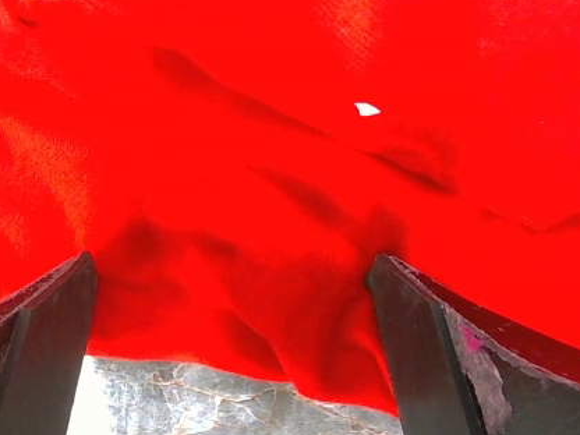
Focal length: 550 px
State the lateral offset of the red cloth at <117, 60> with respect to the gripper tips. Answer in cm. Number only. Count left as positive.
3.0

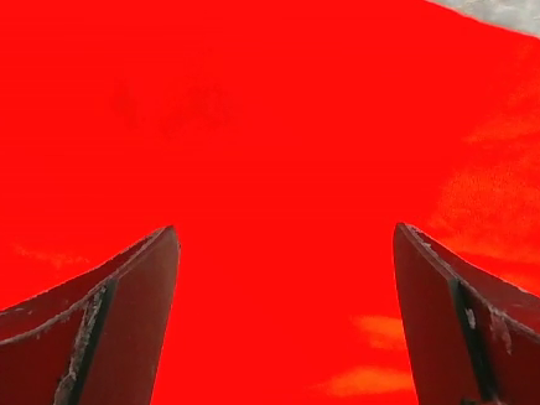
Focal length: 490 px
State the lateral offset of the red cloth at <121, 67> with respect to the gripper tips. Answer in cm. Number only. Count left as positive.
5.4

